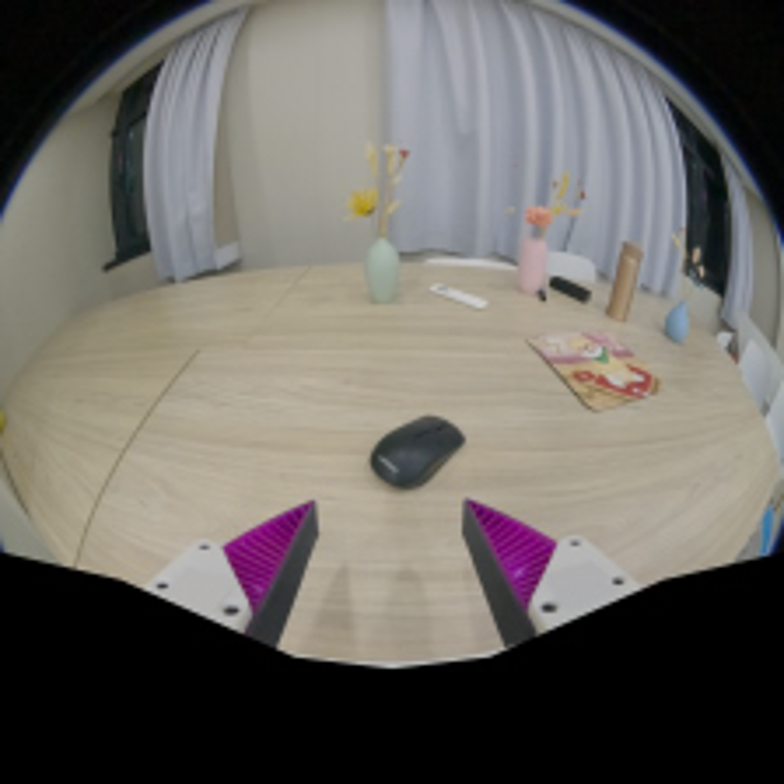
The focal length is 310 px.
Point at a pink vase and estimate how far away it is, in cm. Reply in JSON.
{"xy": [533, 260], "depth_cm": 63.6}
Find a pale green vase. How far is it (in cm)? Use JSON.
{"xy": [383, 264], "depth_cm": 55.6}
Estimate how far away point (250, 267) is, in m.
1.252
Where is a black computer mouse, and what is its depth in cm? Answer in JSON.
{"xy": [411, 453], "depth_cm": 28.6}
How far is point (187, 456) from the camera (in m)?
0.305
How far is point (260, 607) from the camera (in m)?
0.067
